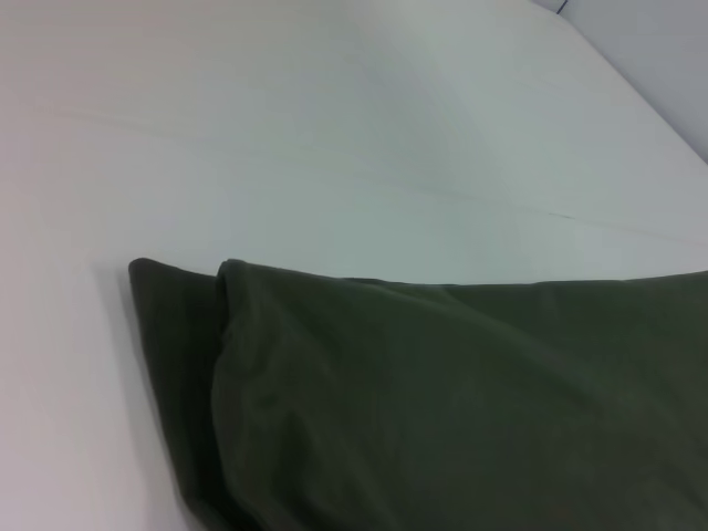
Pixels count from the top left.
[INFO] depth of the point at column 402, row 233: 43.3 cm
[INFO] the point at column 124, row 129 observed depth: 36.7 cm
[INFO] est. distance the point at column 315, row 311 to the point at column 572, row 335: 20.4 cm
